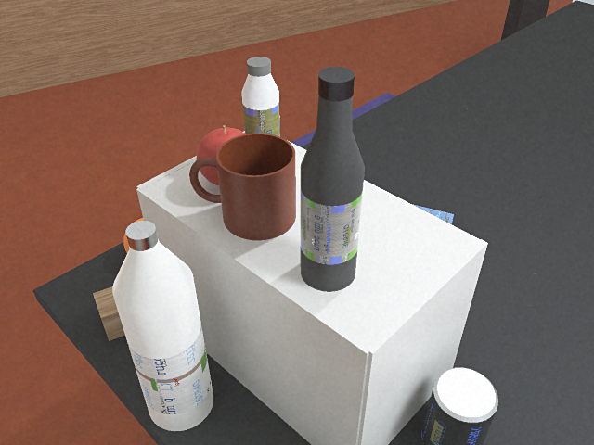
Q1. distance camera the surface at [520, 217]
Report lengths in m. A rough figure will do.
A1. about 1.09 m

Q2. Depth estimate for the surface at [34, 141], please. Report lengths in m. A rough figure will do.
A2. about 2.63 m

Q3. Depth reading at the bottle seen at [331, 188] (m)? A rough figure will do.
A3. about 0.52 m

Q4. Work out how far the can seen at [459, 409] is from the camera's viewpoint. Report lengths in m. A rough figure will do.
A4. about 0.66 m

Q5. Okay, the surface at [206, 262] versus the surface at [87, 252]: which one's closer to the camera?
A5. the surface at [206, 262]

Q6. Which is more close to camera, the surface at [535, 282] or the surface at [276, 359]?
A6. the surface at [276, 359]

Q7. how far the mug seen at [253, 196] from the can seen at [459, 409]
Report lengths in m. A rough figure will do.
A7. about 0.34 m

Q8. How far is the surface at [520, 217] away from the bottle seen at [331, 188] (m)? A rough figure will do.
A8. about 0.69 m

